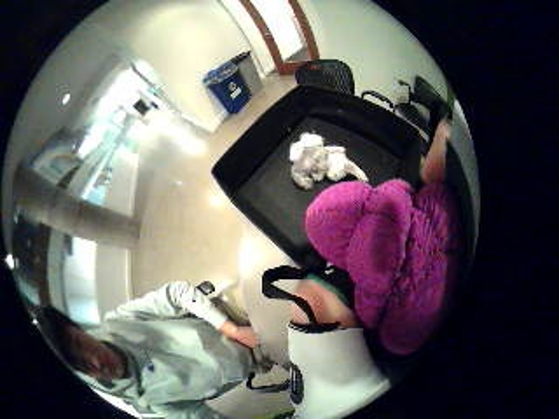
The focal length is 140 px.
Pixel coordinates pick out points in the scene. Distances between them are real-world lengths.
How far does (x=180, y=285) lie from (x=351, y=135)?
2.639 ft

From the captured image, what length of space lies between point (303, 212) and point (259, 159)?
204 millimetres

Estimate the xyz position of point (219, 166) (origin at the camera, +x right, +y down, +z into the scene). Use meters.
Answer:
(-0.072, -0.085, 0.332)

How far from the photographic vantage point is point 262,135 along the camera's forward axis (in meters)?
0.36

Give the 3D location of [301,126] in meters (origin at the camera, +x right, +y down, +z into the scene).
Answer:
(0.184, -0.255, 0.412)

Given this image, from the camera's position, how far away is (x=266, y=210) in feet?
1.17

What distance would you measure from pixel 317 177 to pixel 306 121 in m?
0.26

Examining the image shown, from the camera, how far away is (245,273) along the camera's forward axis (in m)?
0.33

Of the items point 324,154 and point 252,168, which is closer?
point 324,154

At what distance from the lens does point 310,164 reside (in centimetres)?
26.4

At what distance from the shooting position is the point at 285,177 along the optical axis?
1.207 feet

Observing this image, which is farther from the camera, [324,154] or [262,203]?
[262,203]

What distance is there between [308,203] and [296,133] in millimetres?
250

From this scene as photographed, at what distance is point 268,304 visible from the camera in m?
0.28

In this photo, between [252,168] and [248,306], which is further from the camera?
[252,168]

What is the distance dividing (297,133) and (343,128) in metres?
0.15

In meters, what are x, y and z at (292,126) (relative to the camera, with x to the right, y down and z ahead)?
(0.150, -0.248, 0.407)

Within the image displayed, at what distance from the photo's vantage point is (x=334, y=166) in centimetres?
26.6

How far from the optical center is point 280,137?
40.3 cm

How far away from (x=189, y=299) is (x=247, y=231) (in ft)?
1.21

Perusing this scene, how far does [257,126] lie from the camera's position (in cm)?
33.4
